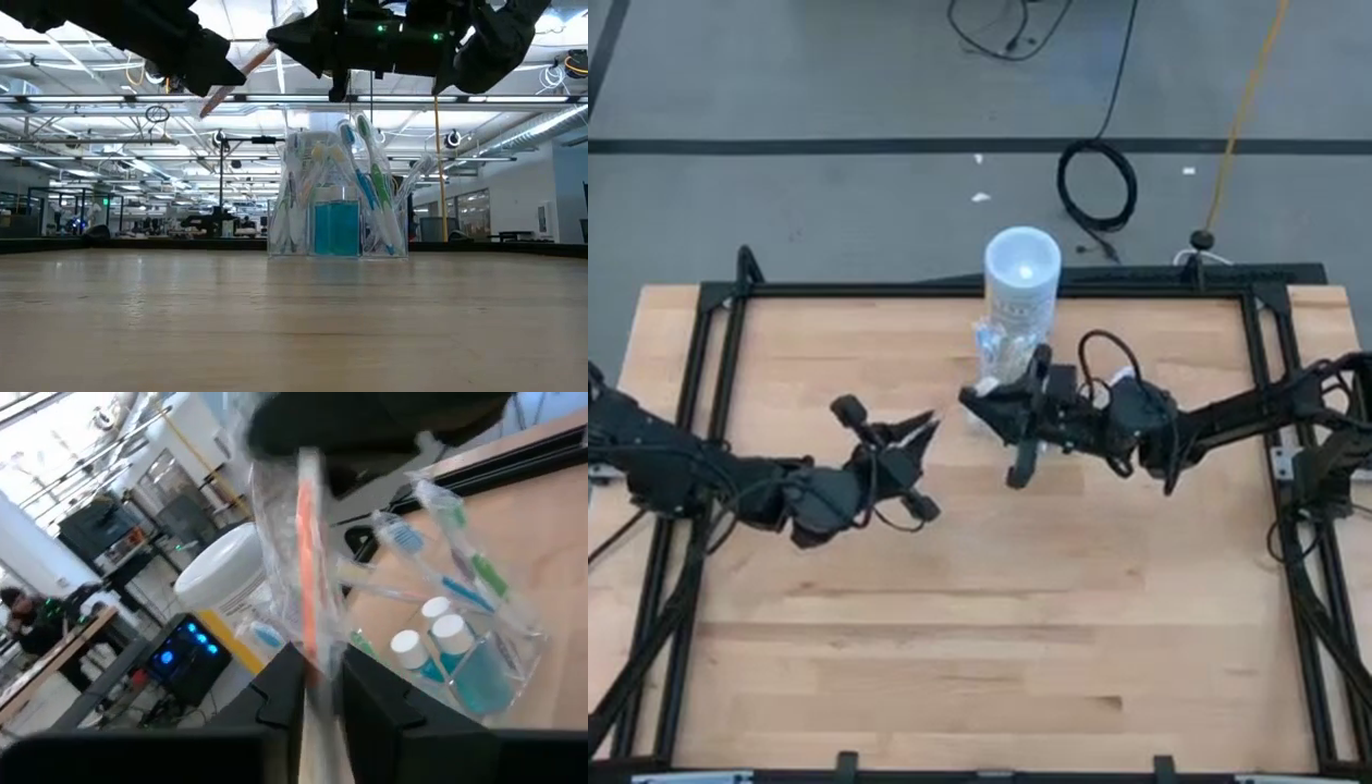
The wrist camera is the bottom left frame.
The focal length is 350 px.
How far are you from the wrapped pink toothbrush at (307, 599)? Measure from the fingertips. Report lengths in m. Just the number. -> 0.022
